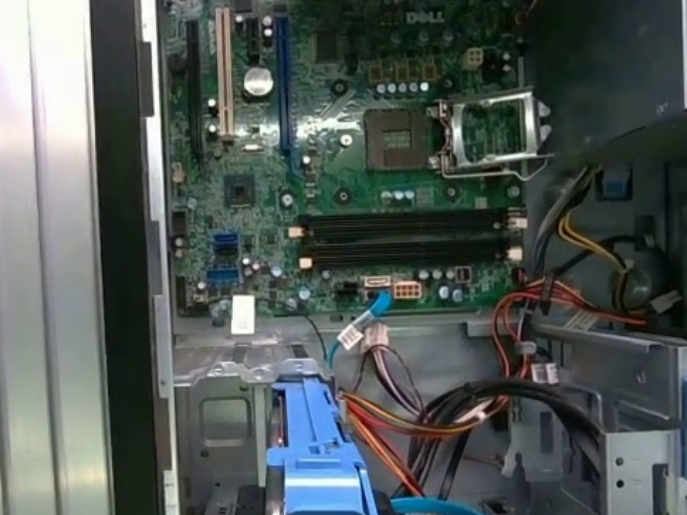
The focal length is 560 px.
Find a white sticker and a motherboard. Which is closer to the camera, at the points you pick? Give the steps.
White sticker: at (242, 304), depth ≈ 33.5 cm
Motherboard: at (311, 200), depth ≈ 38.9 cm
Compare the depths: 33.5 < 38.9
Answer: white sticker
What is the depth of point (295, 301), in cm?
39.1
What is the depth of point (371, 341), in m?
0.391
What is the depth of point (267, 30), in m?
0.374
